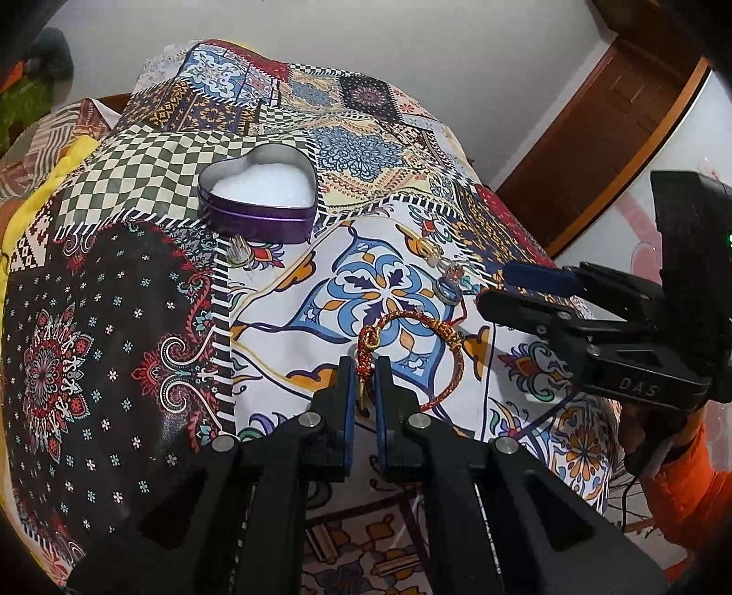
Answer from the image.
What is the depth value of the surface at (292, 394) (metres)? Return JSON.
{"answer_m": 0.115}
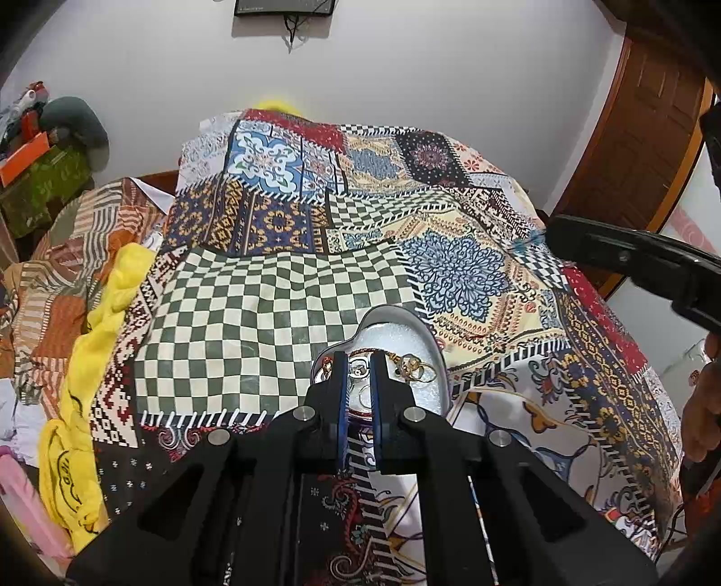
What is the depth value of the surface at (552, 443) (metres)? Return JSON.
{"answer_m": 0.150}
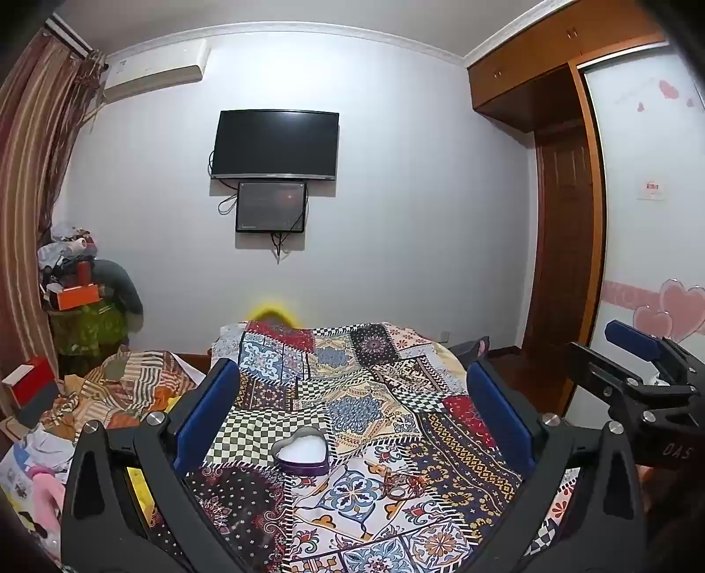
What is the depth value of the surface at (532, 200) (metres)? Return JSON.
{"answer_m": 1.904}
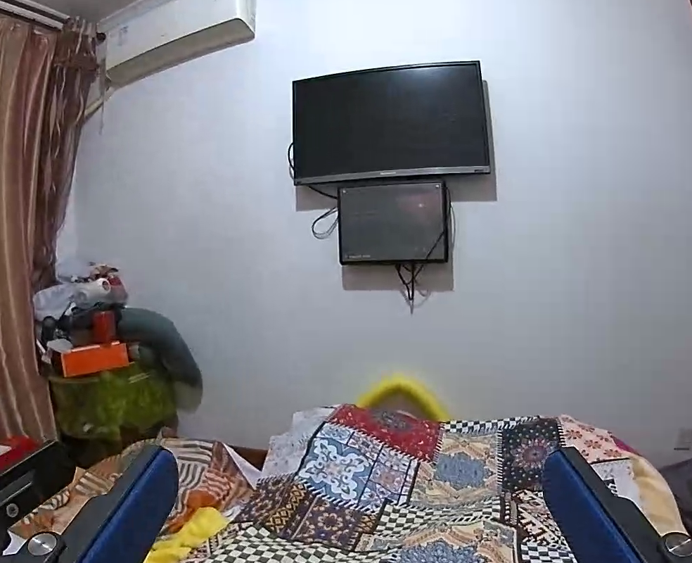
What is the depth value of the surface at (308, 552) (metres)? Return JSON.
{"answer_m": 0.524}
